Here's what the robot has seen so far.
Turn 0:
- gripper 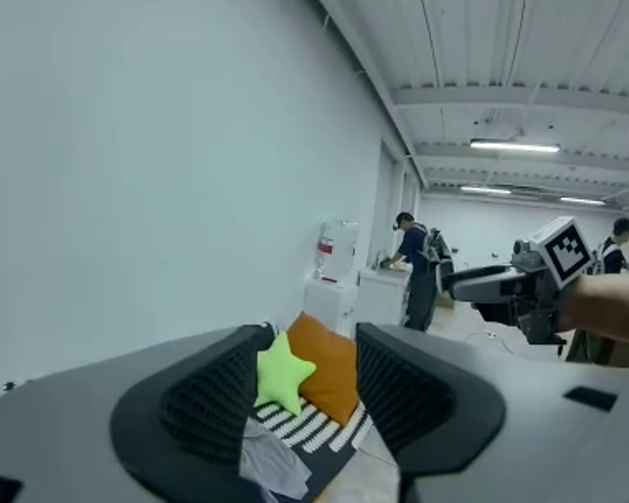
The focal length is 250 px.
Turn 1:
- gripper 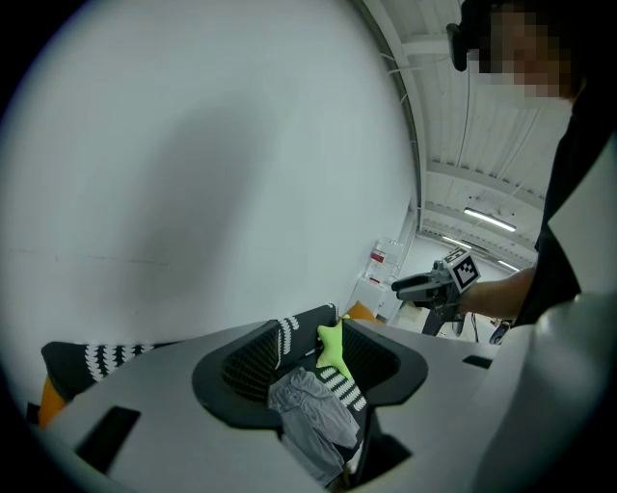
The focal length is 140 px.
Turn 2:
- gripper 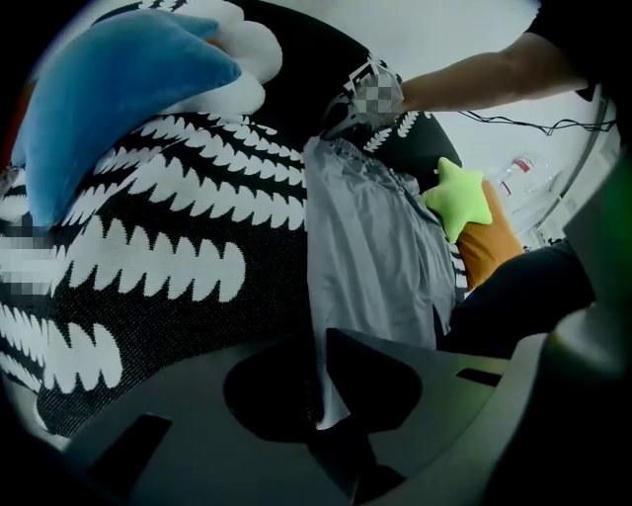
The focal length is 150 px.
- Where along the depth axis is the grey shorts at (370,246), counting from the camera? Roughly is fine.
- 0.2 m.
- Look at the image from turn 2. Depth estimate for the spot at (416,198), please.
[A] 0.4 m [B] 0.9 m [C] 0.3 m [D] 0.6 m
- [A] 0.4 m
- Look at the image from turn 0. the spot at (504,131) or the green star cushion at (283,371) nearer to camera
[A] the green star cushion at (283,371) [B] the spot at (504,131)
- [A] the green star cushion at (283,371)
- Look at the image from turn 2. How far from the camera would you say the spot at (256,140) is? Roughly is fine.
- 0.2 m.
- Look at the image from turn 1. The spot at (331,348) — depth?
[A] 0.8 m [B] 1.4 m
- [A] 0.8 m
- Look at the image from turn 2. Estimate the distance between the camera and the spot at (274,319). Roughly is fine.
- 0.1 m.
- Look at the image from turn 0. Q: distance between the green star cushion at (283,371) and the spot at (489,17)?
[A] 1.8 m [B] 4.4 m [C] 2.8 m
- [C] 2.8 m
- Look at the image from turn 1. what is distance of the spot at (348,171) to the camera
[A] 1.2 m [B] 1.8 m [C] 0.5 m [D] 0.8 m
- [D] 0.8 m
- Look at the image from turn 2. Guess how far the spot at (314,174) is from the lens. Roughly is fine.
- 0.2 m.
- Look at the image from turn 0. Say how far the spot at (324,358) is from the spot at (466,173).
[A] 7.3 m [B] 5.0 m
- [B] 5.0 m
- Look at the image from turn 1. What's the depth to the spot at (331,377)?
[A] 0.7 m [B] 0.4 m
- [A] 0.7 m
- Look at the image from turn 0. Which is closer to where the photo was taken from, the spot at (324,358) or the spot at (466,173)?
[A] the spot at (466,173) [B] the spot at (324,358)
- [B] the spot at (324,358)
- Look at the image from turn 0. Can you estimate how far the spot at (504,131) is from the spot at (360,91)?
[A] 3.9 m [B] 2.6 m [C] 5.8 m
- [B] 2.6 m
